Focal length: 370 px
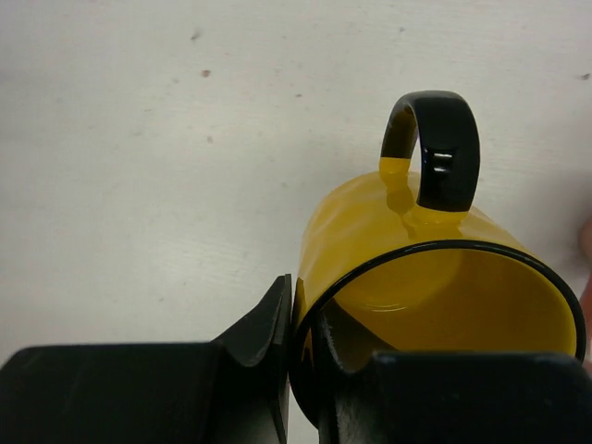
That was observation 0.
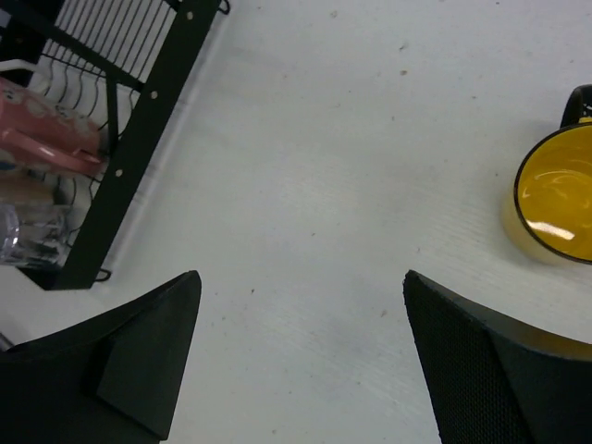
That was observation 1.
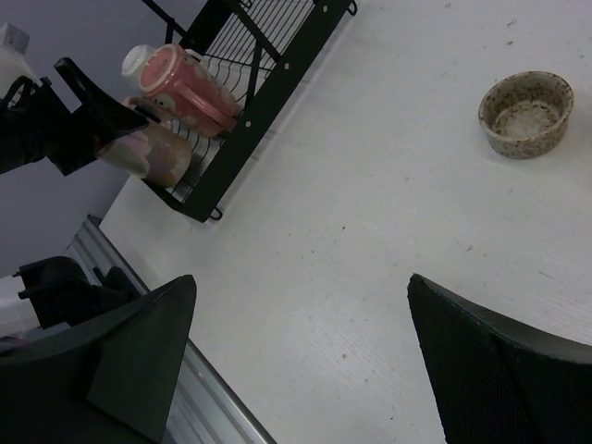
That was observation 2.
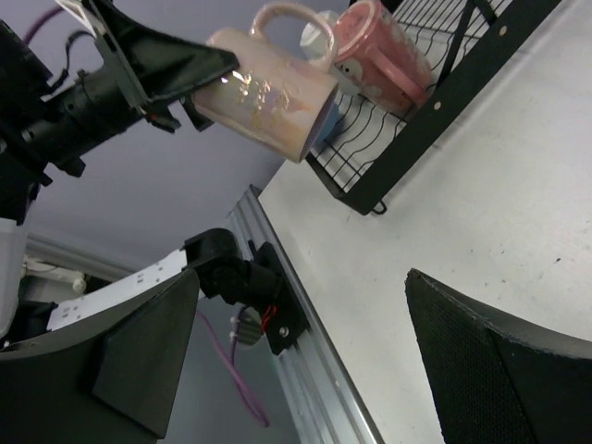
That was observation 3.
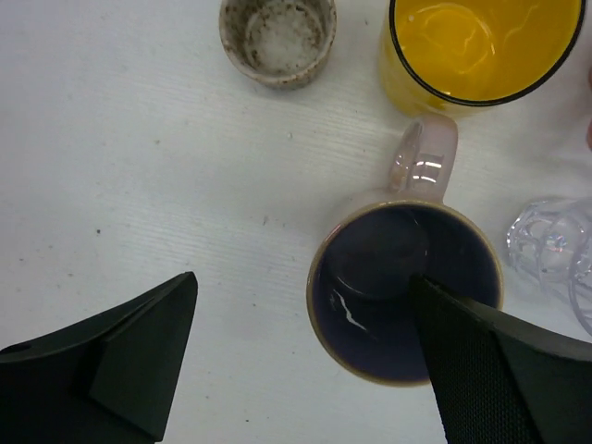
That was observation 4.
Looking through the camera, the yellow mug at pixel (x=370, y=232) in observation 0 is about 11 centimetres away.
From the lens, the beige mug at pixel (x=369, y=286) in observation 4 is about 27 centimetres away.
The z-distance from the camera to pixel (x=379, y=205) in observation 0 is 12 centimetres.
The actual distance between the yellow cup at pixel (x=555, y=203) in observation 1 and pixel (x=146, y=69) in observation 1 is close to 47 centimetres.
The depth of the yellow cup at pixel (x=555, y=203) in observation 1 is 29 centimetres.
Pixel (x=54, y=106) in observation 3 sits 32 centimetres from the camera.
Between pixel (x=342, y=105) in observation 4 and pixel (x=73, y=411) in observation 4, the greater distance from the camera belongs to pixel (x=342, y=105) in observation 4.
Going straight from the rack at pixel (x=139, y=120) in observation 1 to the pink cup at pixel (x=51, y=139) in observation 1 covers 10 centimetres.
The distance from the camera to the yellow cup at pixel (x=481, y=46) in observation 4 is 24 centimetres.
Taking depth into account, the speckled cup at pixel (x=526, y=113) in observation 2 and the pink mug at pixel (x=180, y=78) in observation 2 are 41 centimetres apart.
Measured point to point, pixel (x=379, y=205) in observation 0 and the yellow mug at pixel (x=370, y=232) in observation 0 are 2 centimetres apart.
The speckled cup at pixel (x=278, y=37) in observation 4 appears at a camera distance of 25 centimetres.
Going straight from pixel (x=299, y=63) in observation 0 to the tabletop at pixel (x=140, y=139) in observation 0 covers 13 centimetres.
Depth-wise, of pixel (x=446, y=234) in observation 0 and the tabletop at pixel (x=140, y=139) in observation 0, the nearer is pixel (x=446, y=234) in observation 0.
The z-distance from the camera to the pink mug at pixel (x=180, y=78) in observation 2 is 48 centimetres.
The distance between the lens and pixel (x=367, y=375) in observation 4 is 16 centimetres.
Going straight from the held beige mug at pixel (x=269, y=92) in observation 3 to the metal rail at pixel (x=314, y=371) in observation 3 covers 32 centimetres.
